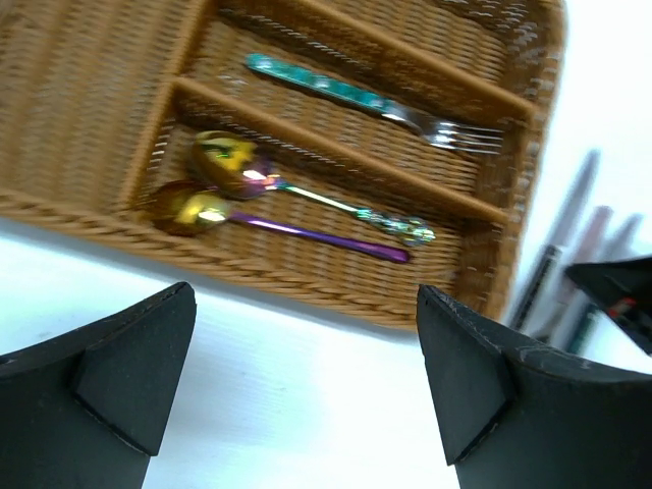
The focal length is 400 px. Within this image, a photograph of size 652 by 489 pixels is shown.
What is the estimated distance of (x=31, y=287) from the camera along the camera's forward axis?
26.2 cm

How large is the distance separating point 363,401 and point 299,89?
257 millimetres

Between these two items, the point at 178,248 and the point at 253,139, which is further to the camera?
the point at 253,139

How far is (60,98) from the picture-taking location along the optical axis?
0.860ft

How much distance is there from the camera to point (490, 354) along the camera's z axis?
84mm

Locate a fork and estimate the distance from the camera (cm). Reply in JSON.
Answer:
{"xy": [372, 100], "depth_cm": 32.0}

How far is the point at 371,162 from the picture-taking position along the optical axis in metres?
0.269

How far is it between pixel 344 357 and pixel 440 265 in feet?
0.371

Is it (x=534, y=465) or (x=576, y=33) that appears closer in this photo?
(x=534, y=465)

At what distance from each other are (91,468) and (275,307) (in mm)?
226

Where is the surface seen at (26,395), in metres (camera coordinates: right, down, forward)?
(-0.048, 0.024, 0.065)

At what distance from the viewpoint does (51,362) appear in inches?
2.95

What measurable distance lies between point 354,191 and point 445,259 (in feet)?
0.332

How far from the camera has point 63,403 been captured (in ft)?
0.242

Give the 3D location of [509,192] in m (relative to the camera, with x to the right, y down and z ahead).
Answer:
(0.150, -0.044, 0.312)

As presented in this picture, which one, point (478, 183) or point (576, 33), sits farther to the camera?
point (576, 33)

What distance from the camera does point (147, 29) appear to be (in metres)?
0.279

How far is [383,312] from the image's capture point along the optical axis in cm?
27.2
